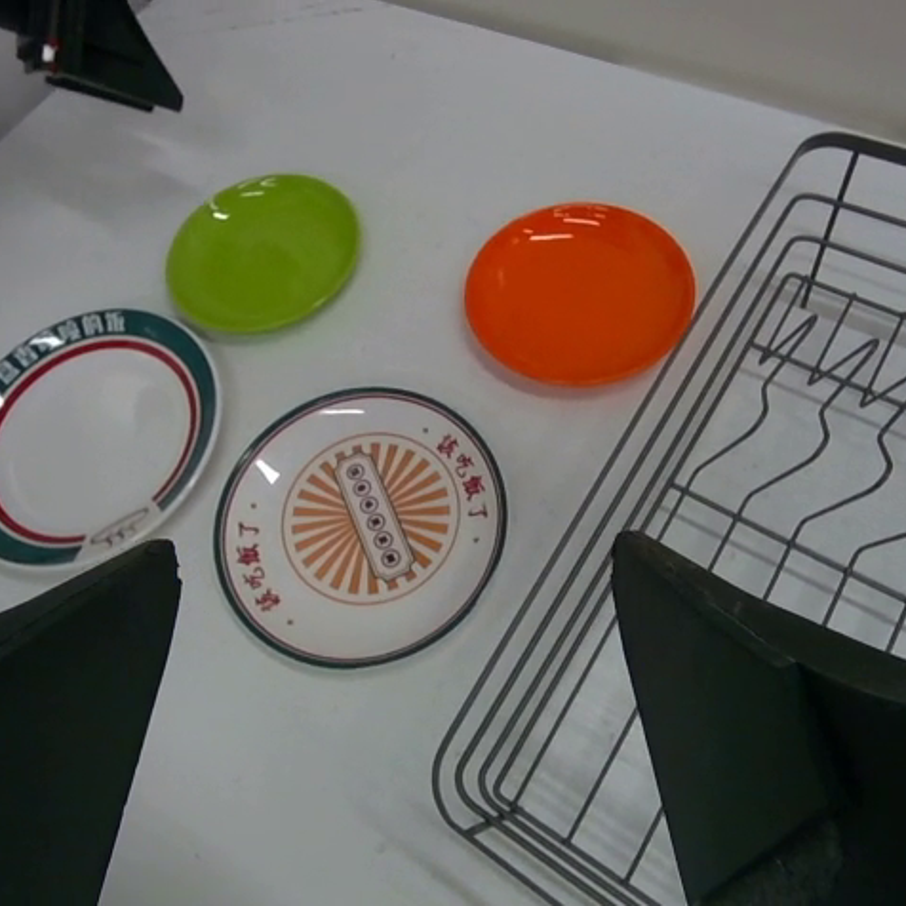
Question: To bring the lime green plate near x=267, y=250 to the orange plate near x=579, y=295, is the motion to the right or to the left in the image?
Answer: Right.

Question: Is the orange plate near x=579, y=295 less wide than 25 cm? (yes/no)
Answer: Yes.

